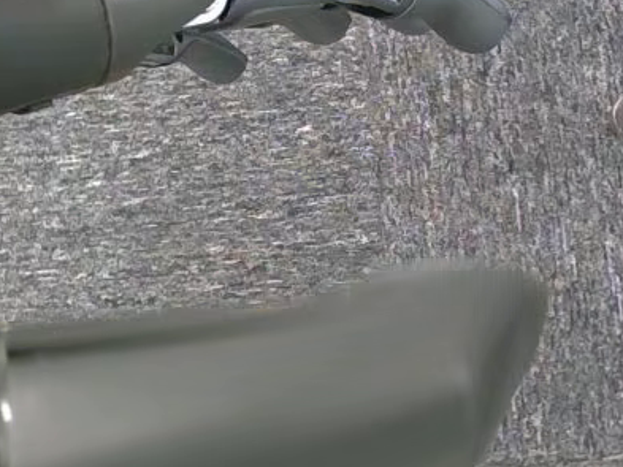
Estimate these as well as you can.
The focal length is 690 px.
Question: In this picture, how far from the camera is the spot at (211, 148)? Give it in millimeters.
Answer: Close to 520mm.

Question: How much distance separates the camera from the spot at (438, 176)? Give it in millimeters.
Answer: 523mm.

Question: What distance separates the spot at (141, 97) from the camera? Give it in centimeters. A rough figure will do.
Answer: About 51cm from the camera.

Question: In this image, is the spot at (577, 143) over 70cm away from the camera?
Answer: no

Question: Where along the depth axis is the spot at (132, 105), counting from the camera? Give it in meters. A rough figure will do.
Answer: Around 0.51m.

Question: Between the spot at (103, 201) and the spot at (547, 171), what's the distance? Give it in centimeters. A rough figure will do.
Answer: The distance is about 34cm.

